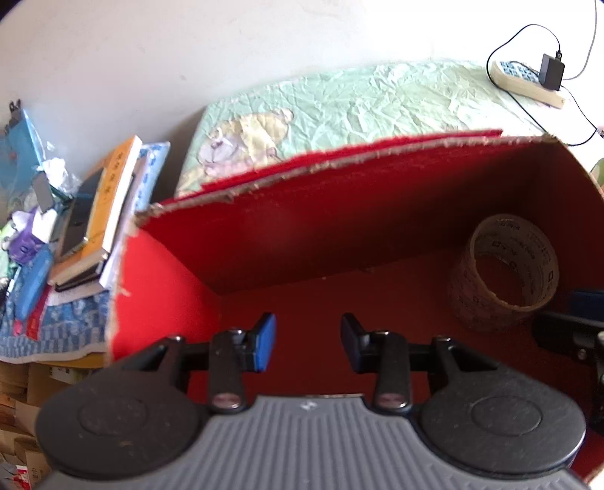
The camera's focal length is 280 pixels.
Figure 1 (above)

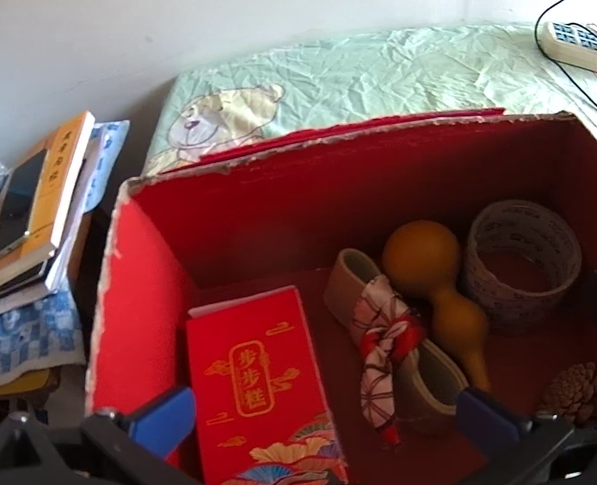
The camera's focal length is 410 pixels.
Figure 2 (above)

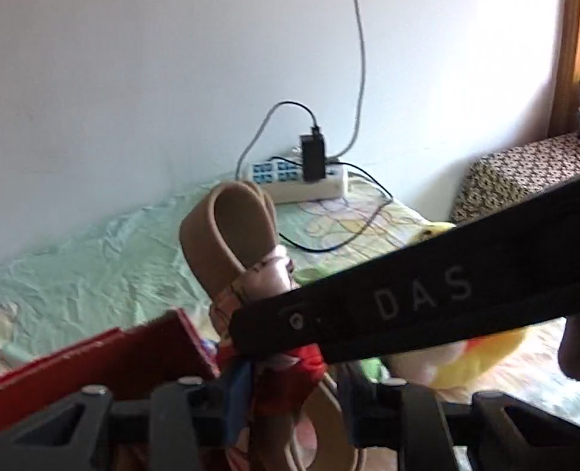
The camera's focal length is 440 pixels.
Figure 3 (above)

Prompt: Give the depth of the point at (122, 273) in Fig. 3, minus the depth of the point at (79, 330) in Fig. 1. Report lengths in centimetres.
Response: 31.4cm

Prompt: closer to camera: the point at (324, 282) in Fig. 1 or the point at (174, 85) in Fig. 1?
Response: the point at (324, 282) in Fig. 1

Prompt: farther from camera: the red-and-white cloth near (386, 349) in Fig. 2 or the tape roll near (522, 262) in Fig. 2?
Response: the tape roll

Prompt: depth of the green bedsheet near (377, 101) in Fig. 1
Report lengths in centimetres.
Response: ~37.9cm

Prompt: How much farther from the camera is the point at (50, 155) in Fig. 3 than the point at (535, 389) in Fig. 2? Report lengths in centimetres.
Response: 38.5cm

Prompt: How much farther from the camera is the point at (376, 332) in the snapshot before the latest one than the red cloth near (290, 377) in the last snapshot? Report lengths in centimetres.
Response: 10.9cm

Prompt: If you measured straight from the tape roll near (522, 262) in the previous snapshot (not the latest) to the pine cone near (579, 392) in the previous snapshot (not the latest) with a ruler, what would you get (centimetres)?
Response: ~13.0cm

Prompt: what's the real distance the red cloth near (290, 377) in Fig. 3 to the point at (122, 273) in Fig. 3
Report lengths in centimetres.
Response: ~52.0cm

